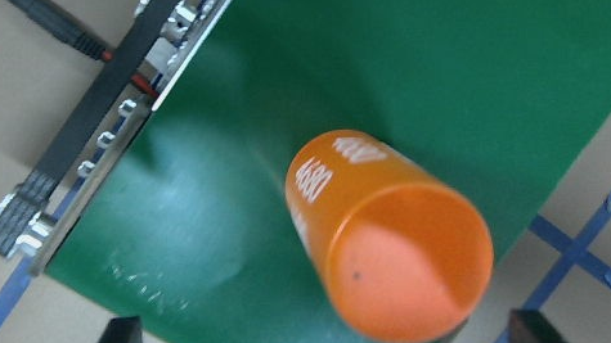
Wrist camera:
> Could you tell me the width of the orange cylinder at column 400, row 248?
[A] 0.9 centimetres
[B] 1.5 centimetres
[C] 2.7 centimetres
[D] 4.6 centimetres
D
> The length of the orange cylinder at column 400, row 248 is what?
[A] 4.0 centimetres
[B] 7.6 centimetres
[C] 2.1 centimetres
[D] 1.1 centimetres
B
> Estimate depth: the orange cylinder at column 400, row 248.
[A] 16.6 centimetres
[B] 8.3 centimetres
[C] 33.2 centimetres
A
